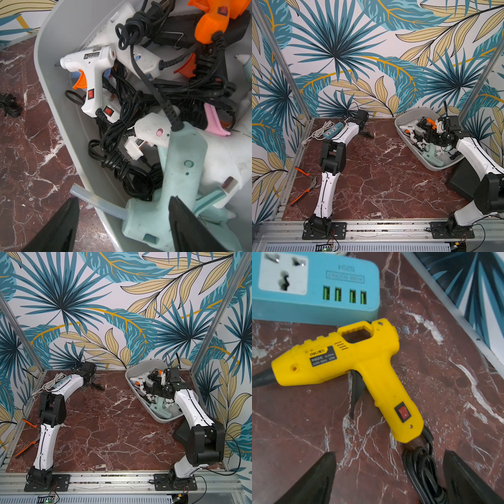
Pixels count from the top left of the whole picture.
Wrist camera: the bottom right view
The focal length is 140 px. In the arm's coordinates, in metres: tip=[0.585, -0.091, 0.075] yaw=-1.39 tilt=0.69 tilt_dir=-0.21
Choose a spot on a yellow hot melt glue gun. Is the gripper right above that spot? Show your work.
Yellow hot melt glue gun: pixel (340, 361)
Going straight down, the gripper lands at: (374, 438)
Offset right in the image ≈ -0.036 m
Offset up in the image ≈ 0.066 m
Image right, in the arm's axes = (cos(yaw), sin(yaw)) = (cos(-1.39), sin(-1.39)) = (0.180, -0.984)
Image up, in the arm's axes = (-sin(yaw), cos(yaw)) = (0.984, 0.180)
Move = offset right · image right + offset up · image up = -0.036 · (0.180, -0.984) + 0.066 · (0.984, 0.180) = (0.058, 0.047) m
Goal = tip + move = (0.585, -0.091) + (0.058, 0.047) = (0.643, -0.044) m
Length of the move = √(0.058² + 0.047²) = 0.075 m
Lined up (within 0.02 m)? 0.075 ≥ 0.02, so no
